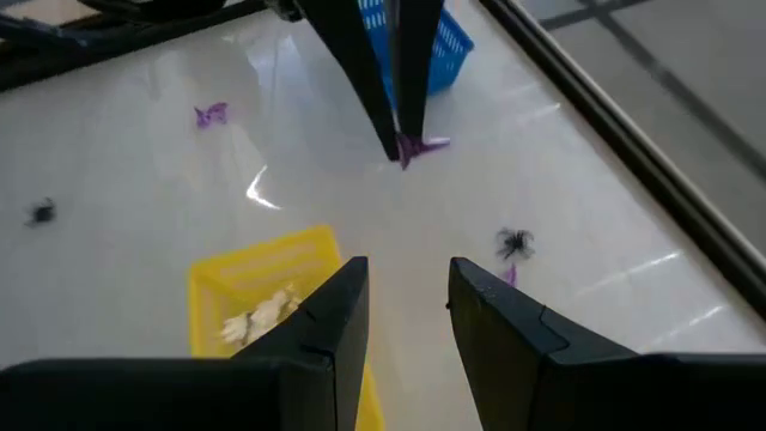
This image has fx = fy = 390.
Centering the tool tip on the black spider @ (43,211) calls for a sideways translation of three hundred fifty-one millimetres left.
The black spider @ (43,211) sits three hundred eighty-seven millimetres from the camera.
